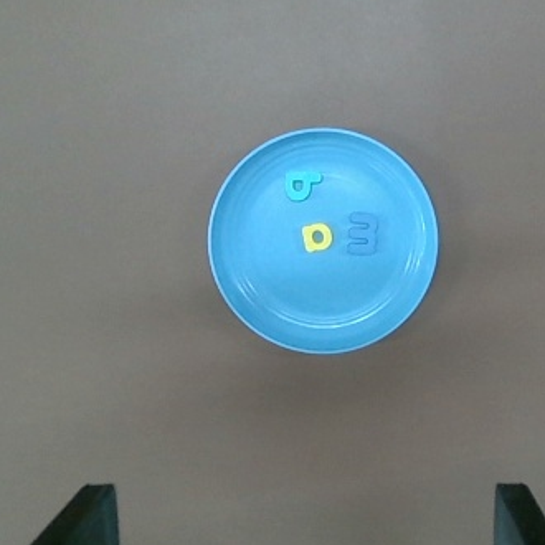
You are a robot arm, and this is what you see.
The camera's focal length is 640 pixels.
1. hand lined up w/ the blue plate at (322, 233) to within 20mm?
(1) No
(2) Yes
(1)
